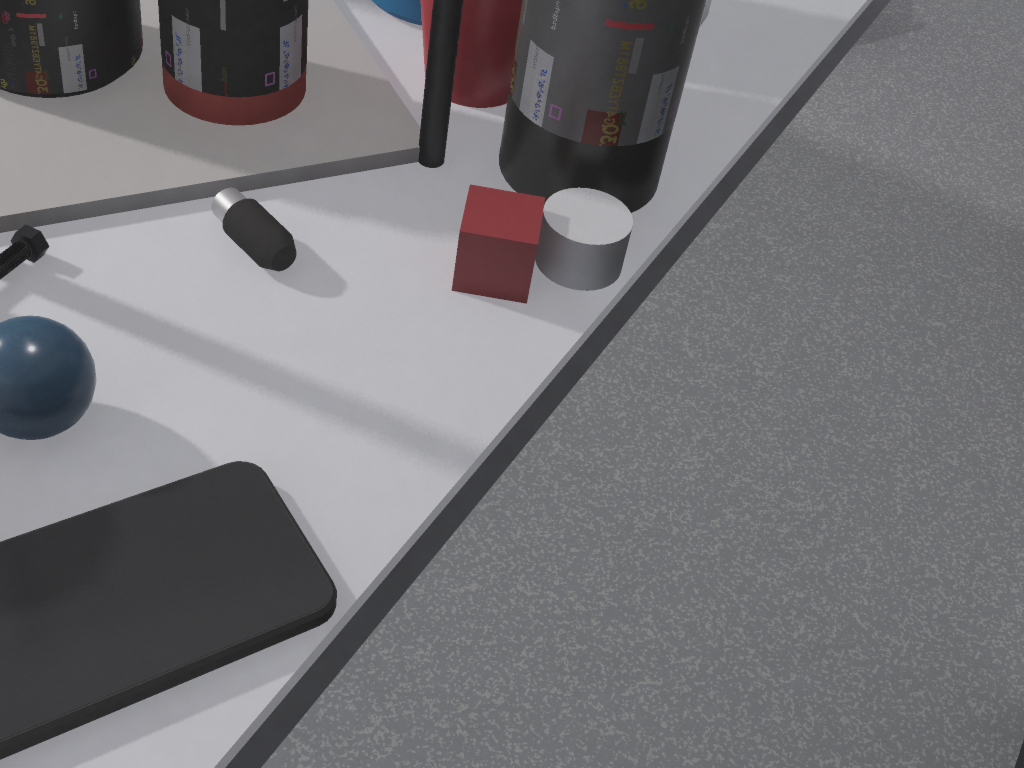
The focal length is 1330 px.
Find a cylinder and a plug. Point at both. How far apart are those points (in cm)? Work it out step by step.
Cylinder: pixel (583, 238), depth ~ 54.7 cm
Plug: pixel (254, 230), depth ~ 53.6 cm
Offset in the image plane ~ 13.3 cm
Depth offset = 54.7 - 53.6 = 1.1 cm
Straight-line distance = sqrt(offset in the image plane**2 + depth offset**2) = sqrt(13.3**2 + 1.1**2) = 13.3 cm
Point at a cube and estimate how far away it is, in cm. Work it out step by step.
Location: (498, 243)
Opposite edges: (488, 296), (506, 191)
Size in the image = sqrt((506 - 488)**2 + (296 - 191)**2) = 107 px
True size ~ 4.4 cm
Depth = focal length * true size / size in the image = 1330 * 4.4 / 107 = 54.7 cm
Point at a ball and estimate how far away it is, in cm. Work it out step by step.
Location: (42, 377)
Opposite edges: (48, 318), (48, 437)
Size in the image = 437 - 318 = 119 px
True size ~ 4.0 cm
Depth = focal length * true size / size in the image = 1330 * 4.0 / 119 = 44.7 cm
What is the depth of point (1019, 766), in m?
1.182
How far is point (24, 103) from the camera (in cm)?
58.9
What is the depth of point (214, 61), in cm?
57.5
